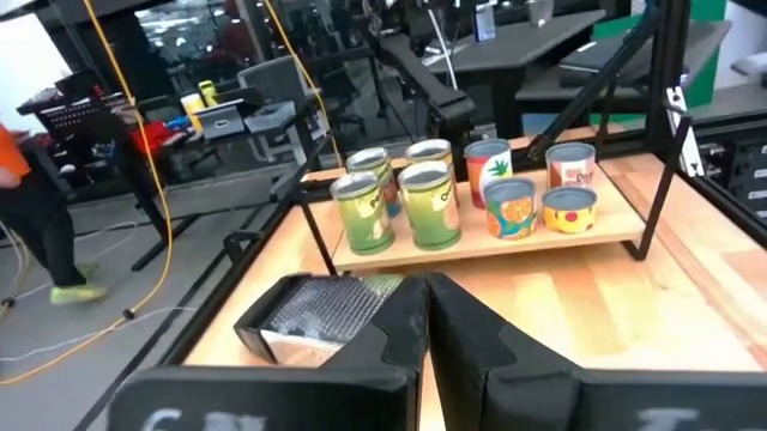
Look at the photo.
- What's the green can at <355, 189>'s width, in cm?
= 6.0
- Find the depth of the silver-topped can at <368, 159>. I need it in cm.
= 60.1
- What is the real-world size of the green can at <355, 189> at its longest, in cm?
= 11.2
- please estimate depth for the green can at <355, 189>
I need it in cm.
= 50.0
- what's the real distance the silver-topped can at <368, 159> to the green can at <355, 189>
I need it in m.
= 0.115
